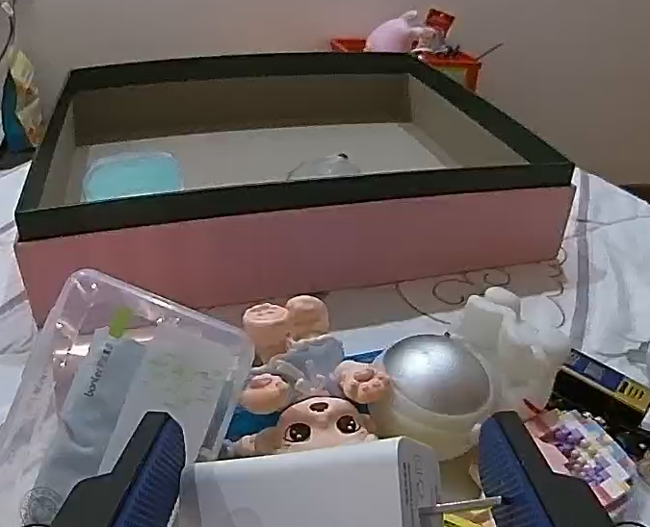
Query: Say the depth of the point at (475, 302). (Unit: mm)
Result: About 208 mm from the camera.
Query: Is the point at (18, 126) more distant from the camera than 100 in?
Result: no
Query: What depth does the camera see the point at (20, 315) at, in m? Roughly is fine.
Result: Around 0.25 m.
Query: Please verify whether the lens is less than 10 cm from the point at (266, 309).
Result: no
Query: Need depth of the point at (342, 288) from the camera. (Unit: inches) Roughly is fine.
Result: I'd say 11 in.
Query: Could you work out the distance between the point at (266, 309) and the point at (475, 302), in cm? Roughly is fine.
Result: About 7 cm, straight-line.
